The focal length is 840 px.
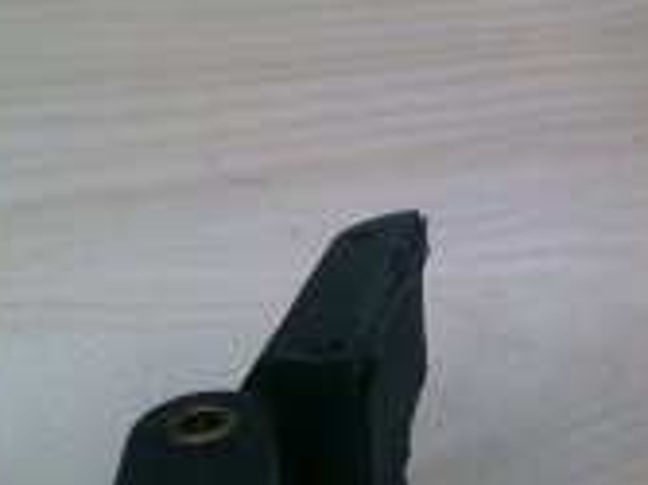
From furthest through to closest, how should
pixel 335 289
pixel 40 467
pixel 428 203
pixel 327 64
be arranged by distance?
pixel 327 64
pixel 428 203
pixel 40 467
pixel 335 289

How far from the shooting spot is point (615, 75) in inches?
7.21

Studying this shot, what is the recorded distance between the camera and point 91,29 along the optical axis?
19.1cm

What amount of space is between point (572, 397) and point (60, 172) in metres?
0.103

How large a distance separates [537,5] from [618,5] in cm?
2.1

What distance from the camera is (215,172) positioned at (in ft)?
0.557

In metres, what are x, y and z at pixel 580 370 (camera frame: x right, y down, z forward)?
(0.045, 0.023, 0.144)

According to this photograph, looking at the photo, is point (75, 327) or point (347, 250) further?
point (75, 327)

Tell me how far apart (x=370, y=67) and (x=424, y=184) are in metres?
0.033

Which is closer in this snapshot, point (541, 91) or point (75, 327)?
point (75, 327)

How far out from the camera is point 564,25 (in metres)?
0.192

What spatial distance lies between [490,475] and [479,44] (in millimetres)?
100

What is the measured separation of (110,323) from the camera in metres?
0.152

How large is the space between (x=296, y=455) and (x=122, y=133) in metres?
0.111

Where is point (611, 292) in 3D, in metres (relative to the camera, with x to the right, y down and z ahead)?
(0.054, 0.010, 0.152)

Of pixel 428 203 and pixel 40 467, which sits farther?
pixel 428 203

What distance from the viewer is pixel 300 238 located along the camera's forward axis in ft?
0.527

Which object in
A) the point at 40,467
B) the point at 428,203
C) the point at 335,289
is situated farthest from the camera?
the point at 428,203

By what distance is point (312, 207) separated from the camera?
0.540 feet

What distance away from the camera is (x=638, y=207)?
163mm

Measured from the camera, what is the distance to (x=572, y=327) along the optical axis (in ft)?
0.487

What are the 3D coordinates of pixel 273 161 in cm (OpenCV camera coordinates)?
(-0.9, -1.6, 17.1)
